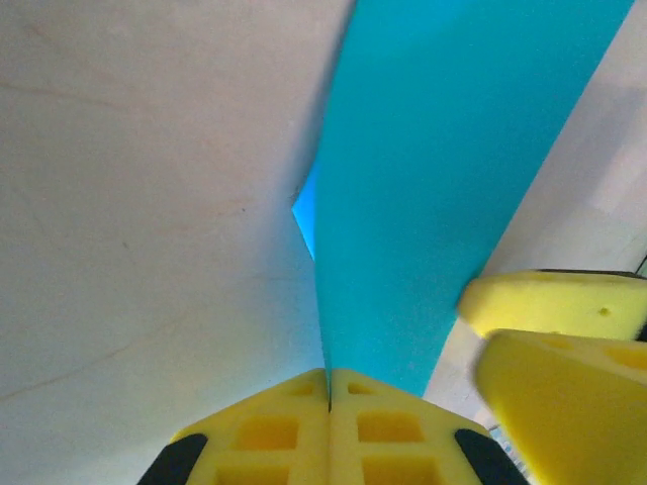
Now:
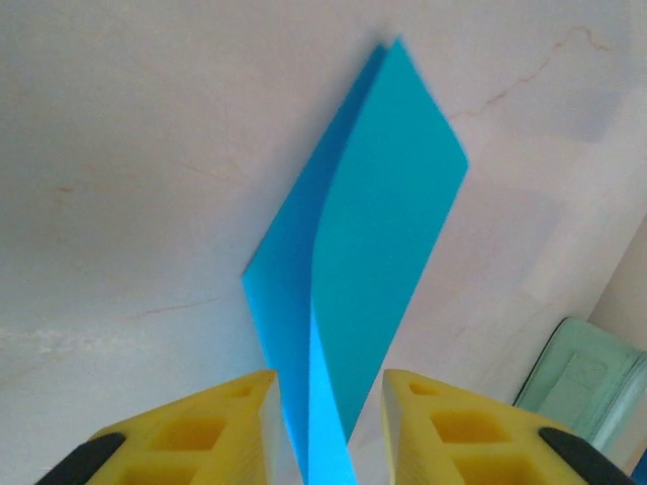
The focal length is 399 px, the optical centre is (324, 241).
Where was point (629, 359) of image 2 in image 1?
out of view
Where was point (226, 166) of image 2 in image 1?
[36, 51]
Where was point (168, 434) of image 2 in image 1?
on the gripper
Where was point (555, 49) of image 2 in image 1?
out of view
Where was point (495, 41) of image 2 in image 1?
out of view
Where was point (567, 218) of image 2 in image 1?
out of view
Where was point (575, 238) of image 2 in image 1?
out of view
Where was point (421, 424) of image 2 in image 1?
on the gripper
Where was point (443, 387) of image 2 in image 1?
on the gripper
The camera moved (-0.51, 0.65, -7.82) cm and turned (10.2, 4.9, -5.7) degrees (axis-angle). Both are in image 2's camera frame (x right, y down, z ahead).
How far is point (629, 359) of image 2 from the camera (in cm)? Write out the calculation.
Same point in image 1: out of view, so can't triangulate
Depth ~ 43.1 cm
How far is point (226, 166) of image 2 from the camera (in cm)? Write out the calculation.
Same point in image 1: (36, 51)
Lens distortion: small
With the camera's turn undone = (36, 51) rotated by (-10.2, -4.9, 5.7) degrees = (22, 95)
Shift in x = 22 - 226 = -204 px
Pixels from centre = 22 - 324 = -302 px
Depth = (focal length * move right - pixels from centre * move ahead) / shift = (399 * (-0.51) - (-302) * (-7.82)) / (-204) = (-203.49 - 2361.64) / (-204) = -2565.13 / (-204) = 12.6 cm
